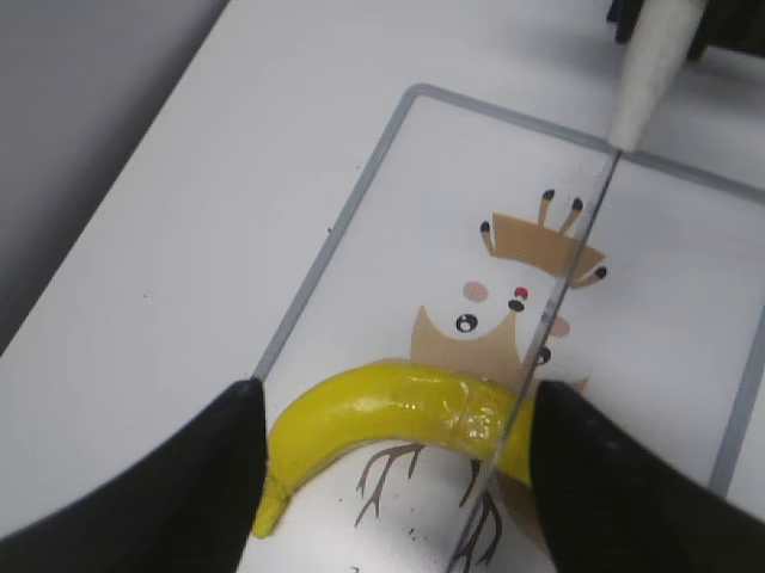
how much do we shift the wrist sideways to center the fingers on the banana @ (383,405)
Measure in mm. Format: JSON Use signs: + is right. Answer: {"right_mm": -4}
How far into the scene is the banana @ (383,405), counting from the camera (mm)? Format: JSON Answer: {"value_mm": 257}
